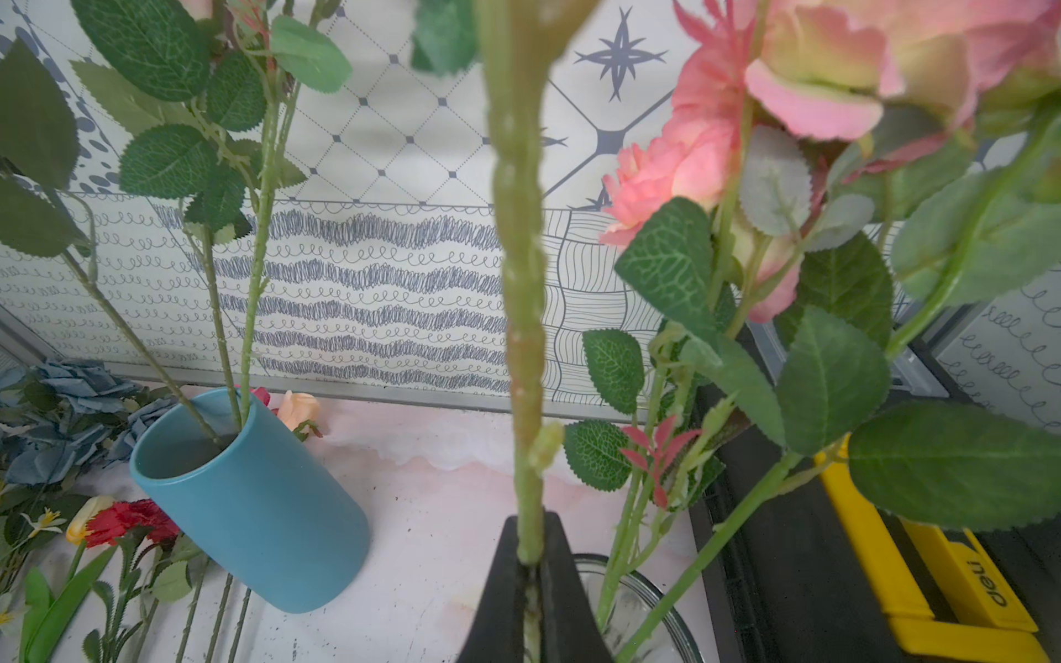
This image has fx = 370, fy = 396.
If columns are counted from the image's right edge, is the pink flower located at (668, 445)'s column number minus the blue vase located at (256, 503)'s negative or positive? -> negative
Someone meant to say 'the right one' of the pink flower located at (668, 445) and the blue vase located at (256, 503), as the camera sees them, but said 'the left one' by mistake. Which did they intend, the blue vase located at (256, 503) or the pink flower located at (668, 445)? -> the pink flower
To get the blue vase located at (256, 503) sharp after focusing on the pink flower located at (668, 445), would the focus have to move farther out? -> yes
